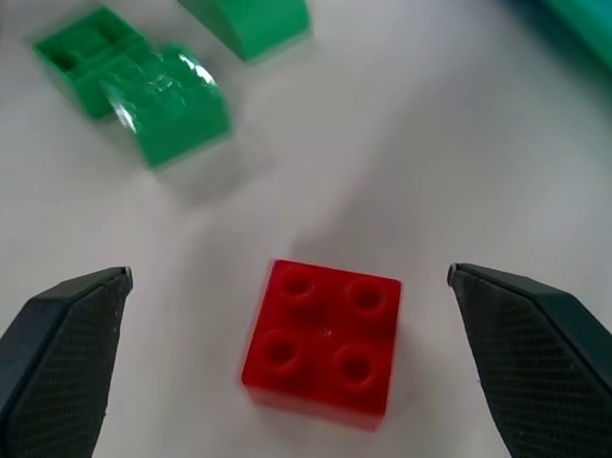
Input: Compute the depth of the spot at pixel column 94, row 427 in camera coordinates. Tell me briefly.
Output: Maybe 3.0 inches.
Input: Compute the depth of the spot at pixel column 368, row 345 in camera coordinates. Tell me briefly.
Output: Maybe 3.9 inches.
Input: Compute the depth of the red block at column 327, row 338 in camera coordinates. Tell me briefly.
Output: Maybe 4.0 inches.
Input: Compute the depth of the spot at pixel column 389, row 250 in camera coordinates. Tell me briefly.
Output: Maybe 5.1 inches.
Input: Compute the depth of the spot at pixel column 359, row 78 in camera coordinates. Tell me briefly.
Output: Maybe 6.6 inches.
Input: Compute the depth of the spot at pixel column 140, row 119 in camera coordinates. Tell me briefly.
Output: Maybe 5.5 inches.
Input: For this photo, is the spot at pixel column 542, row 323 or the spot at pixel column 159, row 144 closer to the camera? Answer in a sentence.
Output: That would be the spot at pixel column 542, row 323.
